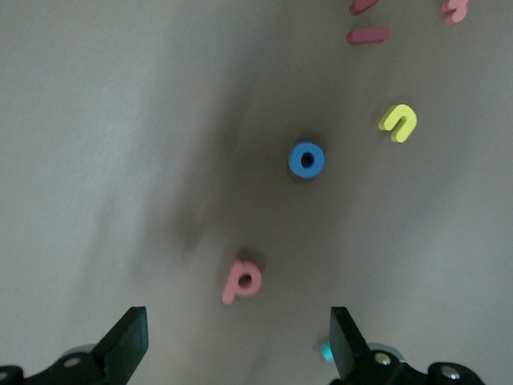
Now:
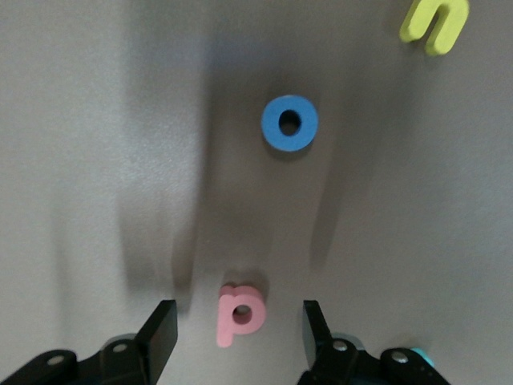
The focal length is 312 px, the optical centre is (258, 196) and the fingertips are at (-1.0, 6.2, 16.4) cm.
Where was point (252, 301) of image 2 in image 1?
[254, 274]
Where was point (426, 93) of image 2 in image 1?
[387, 162]
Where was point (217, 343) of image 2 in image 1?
[222, 300]
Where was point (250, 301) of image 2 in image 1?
[253, 273]
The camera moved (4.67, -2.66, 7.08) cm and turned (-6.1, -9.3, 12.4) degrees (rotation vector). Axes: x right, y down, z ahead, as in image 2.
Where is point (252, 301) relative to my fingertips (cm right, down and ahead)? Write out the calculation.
Same point in image 1: (254, 274)
Lens distortion: small
Corrected for the turn = (254, 274) rotated by (6.1, 9.3, -12.4) degrees = (318, 234)
Disparity in y = 234 - 301 = -67 px
Pixels from centre = 234 - 196 = 38 px
Depth = (focal length · move down - pixels from centre · move ahead) / disparity = (312 · (-2.66) - 38 · 7.08) / (-67) = (-829.92 - 269.04) / (-67) = -1098.96 / (-67) = 16.4 cm
Right of the camera = (x - centre x) · depth / focal length = (252 - 258) · 16.4 / 312 = -0.3 cm
Down from the camera = (y - centre y) · depth / focal length = (301 - 196) · 16.4 / 312 = 5.5 cm
Offset = (right, down, depth) - fingertips = (-0.3, 5.5, 16.4) - (-1.0, 6.2, 16.4) = (0.7, -0.7, 0.0) cm
If I closed now, would that point be between the fingertips? yes
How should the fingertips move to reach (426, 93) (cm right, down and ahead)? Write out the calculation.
Same point in image 1: (387, 162)
Lens distortion: small
Corrected for the turn = (387, 162) rotated by (6.1, 9.3, -12.4) degrees = (439, 88)
Disparity in x = 439 - 426 = 13 px
Pixels from centre = 439 - 258 = 181 px
Depth = (focal length · move right - pixels from centre · move ahead) / disparity = (312 · 4.67 - 181 · 7.08) / 13 = (1457.04 - 1281.48) / 13 = 175.56 / 13 = 13.5 cm
Right of the camera = (x - centre x) · depth / focal length = (426 - 258) · 13.5 / 312 = 7.3 cm
Down from the camera = (y - centre y) · depth / focal length = (93 - 196) · 13.5 / 312 = -4.5 cm
Offset = (right, down, depth) - fingertips = (7.3, -4.5, 13.5) - (-1.0, 6.2, 16.4) = (8.3, -10.7, -2.9) cm
If I closed now, would that point be between the fingertips? no
